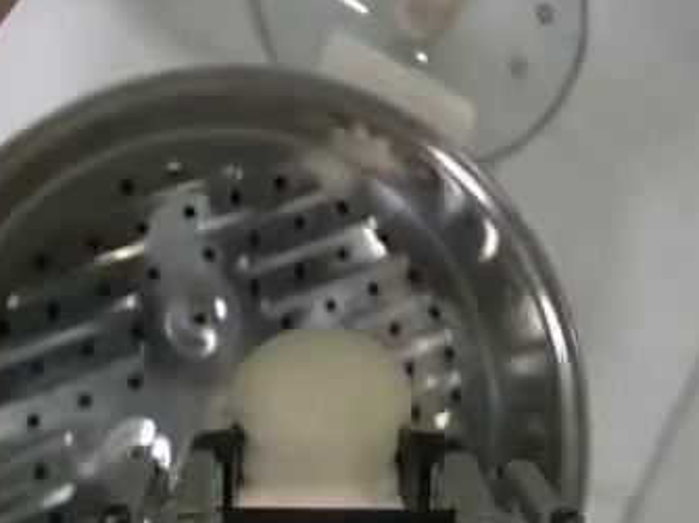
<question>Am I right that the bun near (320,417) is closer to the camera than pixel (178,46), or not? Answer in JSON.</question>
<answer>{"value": true}</answer>
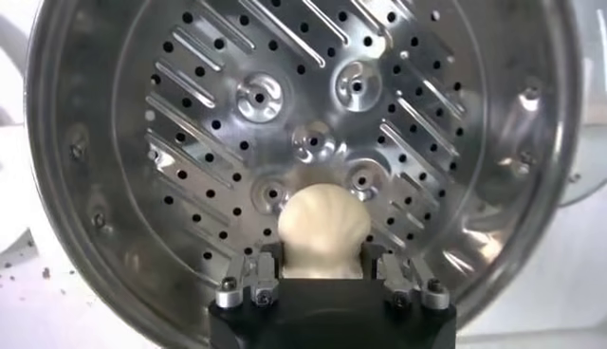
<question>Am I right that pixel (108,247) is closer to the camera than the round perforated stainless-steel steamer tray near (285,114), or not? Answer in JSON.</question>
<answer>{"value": true}</answer>
